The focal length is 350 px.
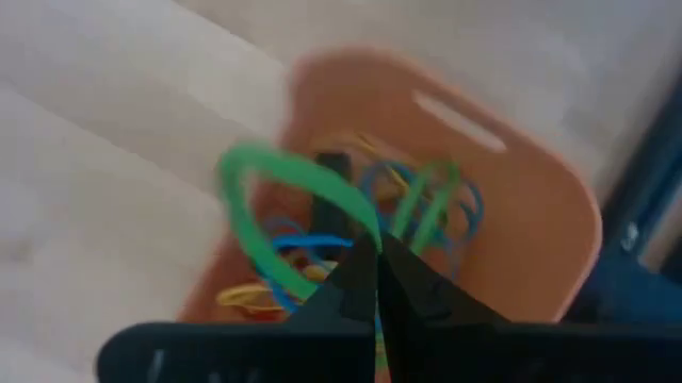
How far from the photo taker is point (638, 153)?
0.703 ft

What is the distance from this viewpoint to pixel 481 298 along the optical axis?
18.8cm

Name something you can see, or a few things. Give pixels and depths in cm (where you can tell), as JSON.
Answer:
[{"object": "green rubber band", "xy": [250, 176]}, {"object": "bin", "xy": [533, 181], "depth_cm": 15.7}]

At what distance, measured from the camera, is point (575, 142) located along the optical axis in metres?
0.214

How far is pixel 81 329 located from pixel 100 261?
0.154 feet

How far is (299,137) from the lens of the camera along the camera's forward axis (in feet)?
0.600

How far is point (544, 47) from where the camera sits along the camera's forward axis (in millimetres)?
209

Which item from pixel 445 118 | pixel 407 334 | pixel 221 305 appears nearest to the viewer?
pixel 407 334

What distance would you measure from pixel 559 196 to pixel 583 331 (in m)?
0.134

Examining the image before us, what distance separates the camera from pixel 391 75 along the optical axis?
0.470 ft

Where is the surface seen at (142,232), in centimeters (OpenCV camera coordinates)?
(-12.4, 2.7, 21.5)

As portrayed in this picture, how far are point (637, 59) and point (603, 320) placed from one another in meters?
0.159

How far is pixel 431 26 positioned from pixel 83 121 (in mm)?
218

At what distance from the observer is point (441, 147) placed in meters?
0.192

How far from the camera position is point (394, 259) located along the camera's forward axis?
8.2 cm

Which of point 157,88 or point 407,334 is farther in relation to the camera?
point 157,88

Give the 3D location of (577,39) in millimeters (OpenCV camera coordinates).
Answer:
(144, -91, 209)

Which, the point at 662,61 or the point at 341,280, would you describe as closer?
the point at 341,280
